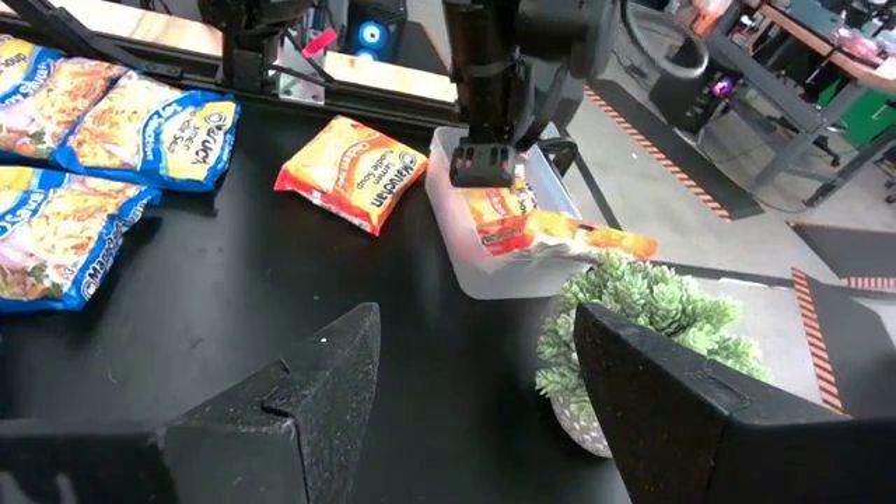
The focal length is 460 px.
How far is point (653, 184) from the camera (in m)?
2.493
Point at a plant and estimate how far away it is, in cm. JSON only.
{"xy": [654, 296], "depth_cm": 28.7}
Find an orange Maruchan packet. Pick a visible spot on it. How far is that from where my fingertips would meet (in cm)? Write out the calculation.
Where the fingertips would meet: at (489, 327), depth ≈ 10.9 cm
Orange Maruchan packet: at (353, 170), depth ≈ 43.8 cm
Forward = object depth − fingertip depth = 43.8 − 10.9 = 32.9 cm
Right of the fingertips ≈ -9.9 cm
Down from the fingertips ≈ -9.5 cm
Total distance = √(forward² + right² + down²) = √(32.9² + (-9.9)² + (-9.5)²) = 35.6 cm
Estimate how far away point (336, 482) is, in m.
0.076
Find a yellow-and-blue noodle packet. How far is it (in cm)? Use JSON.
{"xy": [154, 135], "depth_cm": 39.3}
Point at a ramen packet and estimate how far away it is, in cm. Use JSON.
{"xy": [53, 84], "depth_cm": 38.7}
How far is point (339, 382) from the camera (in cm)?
7.5
